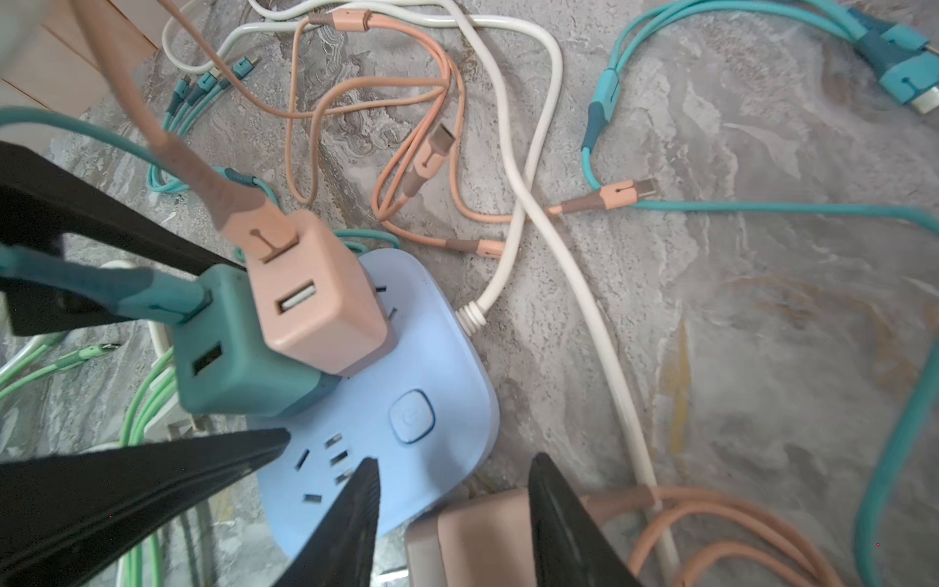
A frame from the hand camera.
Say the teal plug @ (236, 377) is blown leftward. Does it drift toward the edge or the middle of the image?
the edge
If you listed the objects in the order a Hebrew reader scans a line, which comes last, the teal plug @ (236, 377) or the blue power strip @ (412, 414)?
the teal plug
